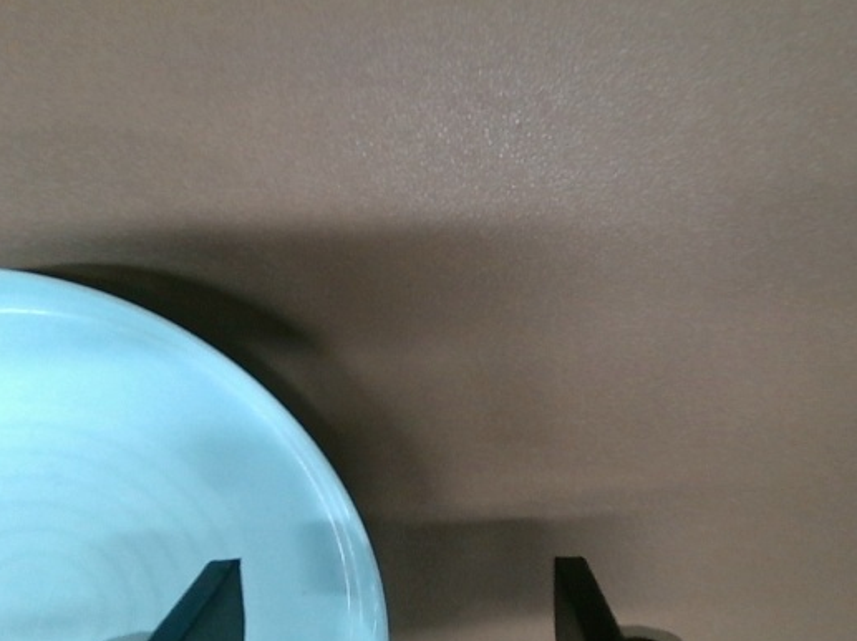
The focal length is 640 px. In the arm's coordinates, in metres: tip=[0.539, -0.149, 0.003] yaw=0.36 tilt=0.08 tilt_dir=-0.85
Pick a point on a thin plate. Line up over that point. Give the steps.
Thin plate: pixel (95, 456)
Spot straight below the gripper: (398, 568)
Offset right in the image ≈ -0.075 m
Offset up in the image ≈ 0.035 m
Image right, in the arm's axes = (cos(yaw), sin(yaw)) = (cos(0.36), sin(0.36)) = (0.936, 0.352)
Image up, in the arm's axes = (-sin(yaw), cos(yaw)) = (-0.352, 0.936)
Move = offset right · image right + offset up · image up = -0.075 · (0.936, 0.352) + 0.035 · (-0.352, 0.936) = (-0.083, 0.006) m
New position = tip + move = (0.539, -0.149) + (-0.083, 0.006) = (0.456, -0.143) m
Distance to move = √((-0.083)² + 0.006²) = 0.083 m
Lined up to begin with (within 0.02 m)? 0.083 ≥ 0.02, so no
